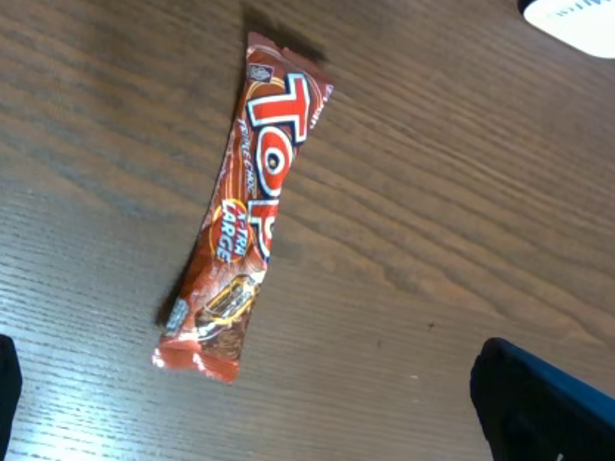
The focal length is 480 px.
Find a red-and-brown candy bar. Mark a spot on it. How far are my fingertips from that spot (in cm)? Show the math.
Where the fingertips would meet: at (237, 366), depth ≈ 9.5 cm
Red-and-brown candy bar: at (286, 92), depth ≈ 22.3 cm
Forward = object depth - fingertip depth = 22.3 - 9.5 = 12.8 cm
Right of the fingertips ≈ 2.1 cm
Down from the fingertips ≈ -8.3 cm
Total distance = sqrt(forward^2 + right^2 + down^2) = sqrt(12.8^2 + 2.1^2 + (-8.3)^2) = 15.4 cm
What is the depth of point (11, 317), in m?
0.235
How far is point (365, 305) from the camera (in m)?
0.293
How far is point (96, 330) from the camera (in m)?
0.248
